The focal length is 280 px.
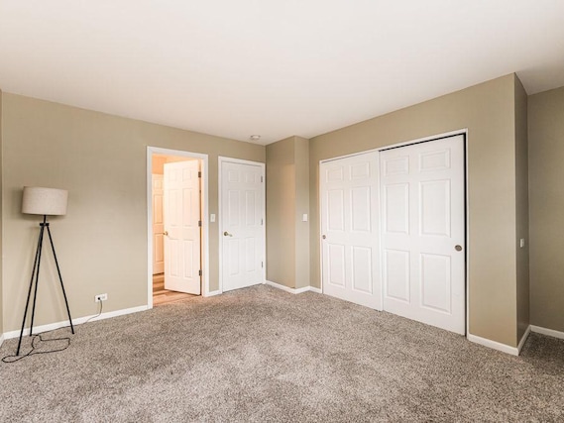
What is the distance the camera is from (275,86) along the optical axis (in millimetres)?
2710

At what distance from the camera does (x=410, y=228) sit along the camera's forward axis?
3298 mm

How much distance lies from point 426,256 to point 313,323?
1472mm

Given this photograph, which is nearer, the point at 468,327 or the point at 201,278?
the point at 468,327

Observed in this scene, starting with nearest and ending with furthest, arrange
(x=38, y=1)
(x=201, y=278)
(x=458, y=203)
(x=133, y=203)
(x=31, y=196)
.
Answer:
(x=38, y=1) < (x=31, y=196) < (x=458, y=203) < (x=133, y=203) < (x=201, y=278)

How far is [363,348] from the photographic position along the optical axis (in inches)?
102

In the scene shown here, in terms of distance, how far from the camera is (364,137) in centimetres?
373

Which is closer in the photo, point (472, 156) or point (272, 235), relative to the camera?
point (472, 156)

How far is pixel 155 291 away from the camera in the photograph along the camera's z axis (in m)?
4.40

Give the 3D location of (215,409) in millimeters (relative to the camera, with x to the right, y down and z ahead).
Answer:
(-428, 1266, 1753)

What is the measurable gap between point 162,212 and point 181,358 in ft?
12.2

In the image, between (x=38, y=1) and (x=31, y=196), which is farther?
(x=31, y=196)

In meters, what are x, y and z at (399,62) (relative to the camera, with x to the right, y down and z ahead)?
(0.97, -1.23, 2.34)

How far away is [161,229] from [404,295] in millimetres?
4495

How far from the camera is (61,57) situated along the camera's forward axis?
2.11 meters

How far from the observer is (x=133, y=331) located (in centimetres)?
289

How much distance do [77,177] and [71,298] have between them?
1353 millimetres

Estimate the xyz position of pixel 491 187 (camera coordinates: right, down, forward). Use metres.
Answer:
(1.92, -0.22, 2.65)

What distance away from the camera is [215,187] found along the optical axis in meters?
4.25

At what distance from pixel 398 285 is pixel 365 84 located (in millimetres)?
2323

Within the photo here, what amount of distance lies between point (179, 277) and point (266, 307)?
1.61 m

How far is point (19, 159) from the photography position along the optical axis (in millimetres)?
2714

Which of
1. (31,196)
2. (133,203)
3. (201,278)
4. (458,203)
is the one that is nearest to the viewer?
(31,196)
